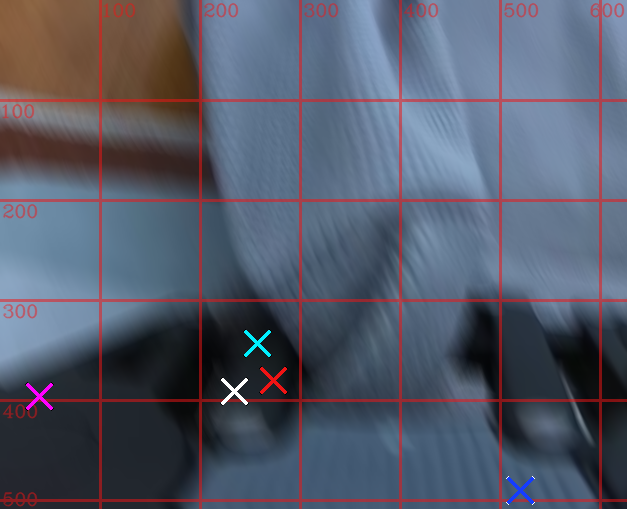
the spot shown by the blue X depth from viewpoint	5 cm.
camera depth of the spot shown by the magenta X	7 cm.
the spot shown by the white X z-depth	8 cm.
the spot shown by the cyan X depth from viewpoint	9 cm.
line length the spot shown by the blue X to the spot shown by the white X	4 cm.
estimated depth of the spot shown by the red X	8 cm.
